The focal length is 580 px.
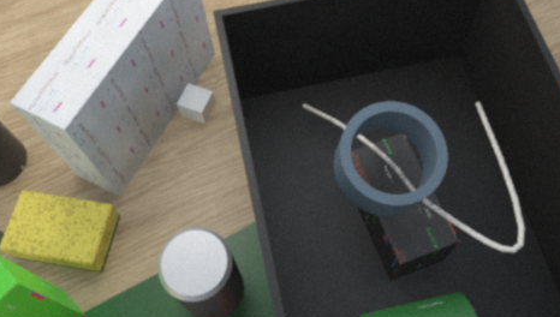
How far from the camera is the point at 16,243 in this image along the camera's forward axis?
2.039 ft

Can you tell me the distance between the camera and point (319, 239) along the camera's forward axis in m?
0.642

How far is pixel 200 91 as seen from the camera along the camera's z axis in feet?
2.289

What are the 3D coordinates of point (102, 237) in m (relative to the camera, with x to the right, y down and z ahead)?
(-0.188, 0.083, 0.625)

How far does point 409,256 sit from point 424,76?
0.863ft

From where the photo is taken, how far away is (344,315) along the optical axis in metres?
0.609

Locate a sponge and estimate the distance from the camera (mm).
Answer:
(60, 231), 625 mm

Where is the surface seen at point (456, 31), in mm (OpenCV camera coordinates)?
(209, -150, 680)

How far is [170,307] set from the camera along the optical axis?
622 mm

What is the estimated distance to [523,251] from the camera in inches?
24.70

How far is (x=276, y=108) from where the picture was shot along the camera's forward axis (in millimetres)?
711

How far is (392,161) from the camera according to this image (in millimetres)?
585
